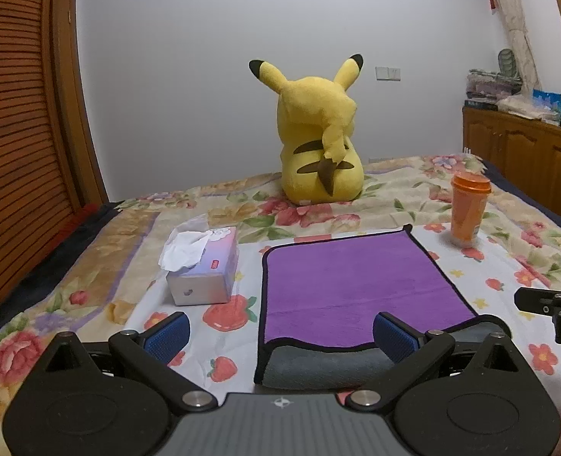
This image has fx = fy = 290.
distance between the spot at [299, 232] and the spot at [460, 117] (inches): 71
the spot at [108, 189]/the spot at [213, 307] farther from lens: spot at [108, 189]
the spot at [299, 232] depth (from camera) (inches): 26
